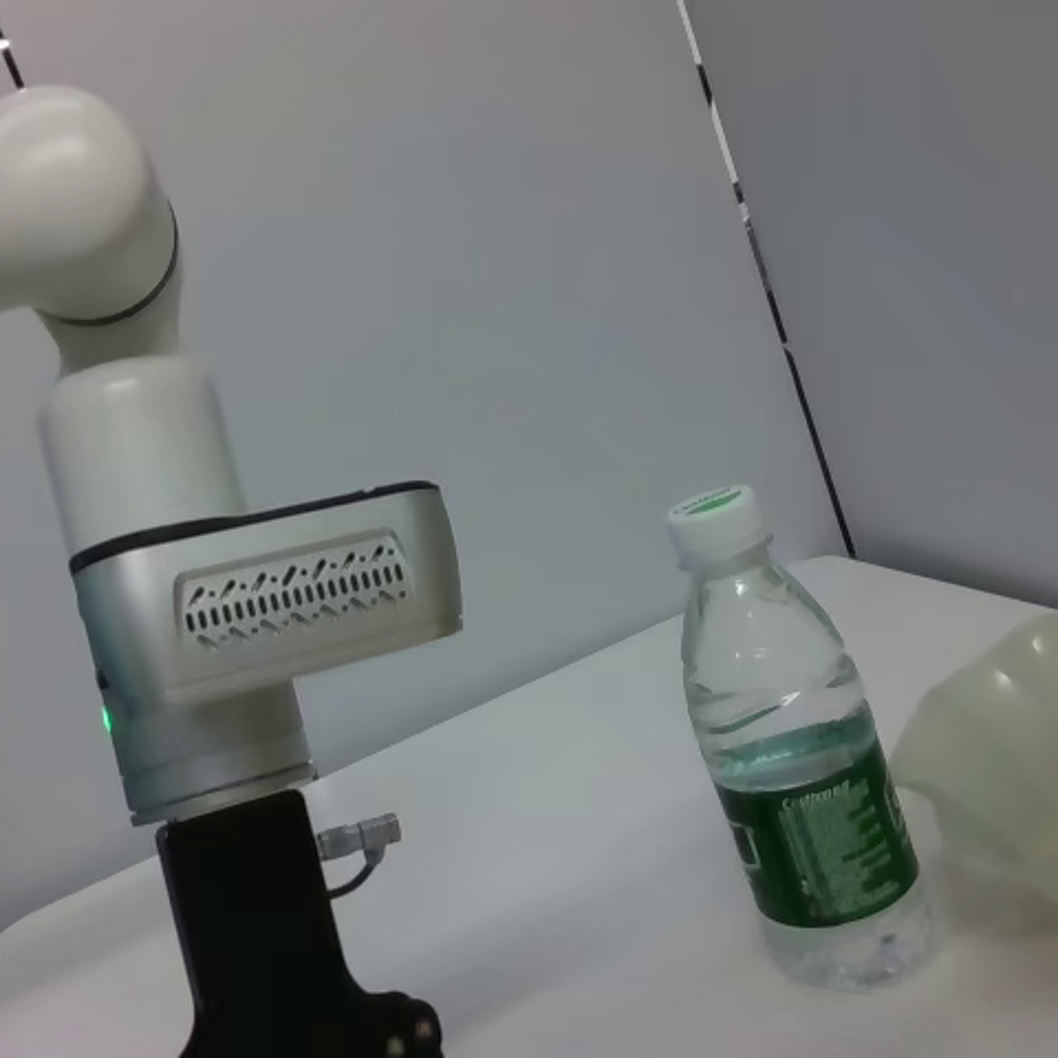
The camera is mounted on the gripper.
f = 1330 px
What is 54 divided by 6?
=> 9
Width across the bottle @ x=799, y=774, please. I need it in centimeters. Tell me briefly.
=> Approximately 5.8 centimeters.
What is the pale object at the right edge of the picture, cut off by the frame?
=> It is a pale greenish-white object with a wavy, fluted surface, possibly a bowl.
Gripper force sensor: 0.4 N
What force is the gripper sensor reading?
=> 0.4 N
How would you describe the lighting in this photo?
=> Dim and fairly even
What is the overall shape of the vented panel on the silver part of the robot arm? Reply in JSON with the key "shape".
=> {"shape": "rounded rectangle"}
